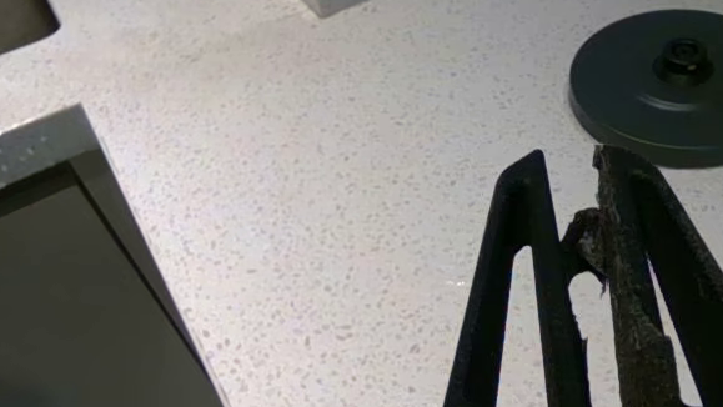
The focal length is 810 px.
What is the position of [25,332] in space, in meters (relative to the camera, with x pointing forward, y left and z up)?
(0.708, 0.260, -0.103)

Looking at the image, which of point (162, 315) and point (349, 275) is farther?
point (162, 315)

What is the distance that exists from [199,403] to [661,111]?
58.9 centimetres

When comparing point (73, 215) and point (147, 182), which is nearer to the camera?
point (147, 182)

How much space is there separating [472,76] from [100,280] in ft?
1.190

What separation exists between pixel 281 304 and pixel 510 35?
250mm

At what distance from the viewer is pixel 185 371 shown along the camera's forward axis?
2.696ft

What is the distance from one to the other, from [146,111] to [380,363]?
0.271m

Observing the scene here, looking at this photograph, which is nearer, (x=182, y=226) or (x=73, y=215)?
(x=182, y=226)

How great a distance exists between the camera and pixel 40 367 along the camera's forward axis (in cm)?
73.8

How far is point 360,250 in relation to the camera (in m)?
0.443

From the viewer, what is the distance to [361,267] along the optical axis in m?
0.434

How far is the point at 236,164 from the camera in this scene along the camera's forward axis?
1.690ft

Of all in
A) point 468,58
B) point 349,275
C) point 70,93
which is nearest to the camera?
point 349,275

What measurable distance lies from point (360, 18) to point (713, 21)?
0.252 metres

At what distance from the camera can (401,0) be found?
608mm

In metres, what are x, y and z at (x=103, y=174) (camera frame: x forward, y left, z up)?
(0.640, 0.183, 0.022)

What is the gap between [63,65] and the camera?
631 mm

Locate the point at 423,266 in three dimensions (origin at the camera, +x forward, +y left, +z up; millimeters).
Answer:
(426, -34, -33)

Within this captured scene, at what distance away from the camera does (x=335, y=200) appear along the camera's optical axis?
475 mm

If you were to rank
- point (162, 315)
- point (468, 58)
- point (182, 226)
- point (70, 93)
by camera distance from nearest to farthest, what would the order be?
point (182, 226) → point (468, 58) → point (70, 93) → point (162, 315)

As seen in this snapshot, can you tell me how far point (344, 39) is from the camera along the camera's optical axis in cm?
58.7

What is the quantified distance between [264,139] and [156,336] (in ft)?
1.049
